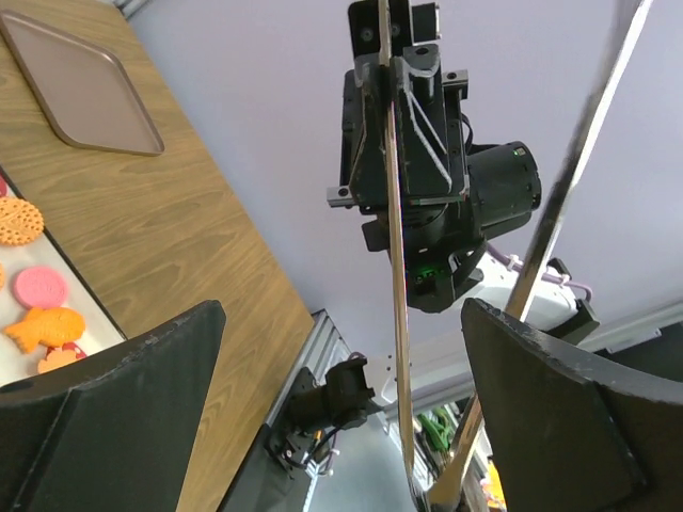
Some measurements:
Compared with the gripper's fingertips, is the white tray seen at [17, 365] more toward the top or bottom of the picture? bottom
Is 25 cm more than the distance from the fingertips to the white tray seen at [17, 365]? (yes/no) no
